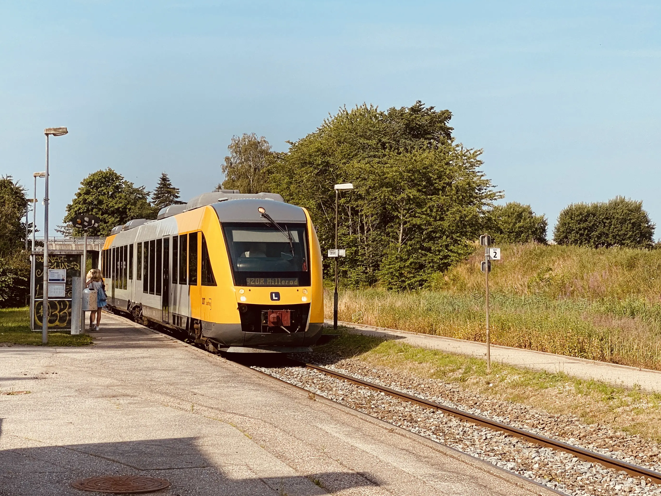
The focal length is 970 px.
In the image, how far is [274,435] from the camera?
11.2 metres

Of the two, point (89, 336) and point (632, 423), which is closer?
point (632, 423)

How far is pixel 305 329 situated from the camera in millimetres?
20000

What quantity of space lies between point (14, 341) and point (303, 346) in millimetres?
7716

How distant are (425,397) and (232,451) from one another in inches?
277

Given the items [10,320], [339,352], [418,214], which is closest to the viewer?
[339,352]

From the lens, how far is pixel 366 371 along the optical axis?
20.6 meters

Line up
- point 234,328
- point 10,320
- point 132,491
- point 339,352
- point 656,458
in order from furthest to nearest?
point 10,320 > point 339,352 > point 234,328 > point 656,458 > point 132,491

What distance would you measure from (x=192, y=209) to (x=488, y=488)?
48.7 feet

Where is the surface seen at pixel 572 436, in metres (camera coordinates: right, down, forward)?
(3.24, 2.53, 13.17)

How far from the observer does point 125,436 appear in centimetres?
1093

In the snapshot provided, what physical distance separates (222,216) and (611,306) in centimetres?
1256

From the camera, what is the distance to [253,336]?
64.5 ft

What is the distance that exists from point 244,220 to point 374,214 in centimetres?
3061

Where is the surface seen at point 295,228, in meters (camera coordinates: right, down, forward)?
(-0.75, -0.41, 20.51)

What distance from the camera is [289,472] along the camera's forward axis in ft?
30.2

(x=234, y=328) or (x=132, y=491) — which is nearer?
(x=132, y=491)

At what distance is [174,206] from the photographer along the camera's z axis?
83.8ft

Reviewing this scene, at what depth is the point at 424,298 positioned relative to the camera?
110 feet

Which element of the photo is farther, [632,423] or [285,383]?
[285,383]

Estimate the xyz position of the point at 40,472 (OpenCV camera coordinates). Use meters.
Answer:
(-2.65, 2.05, 8.97)

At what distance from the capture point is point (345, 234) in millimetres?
60140

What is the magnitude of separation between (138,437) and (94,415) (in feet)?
5.37
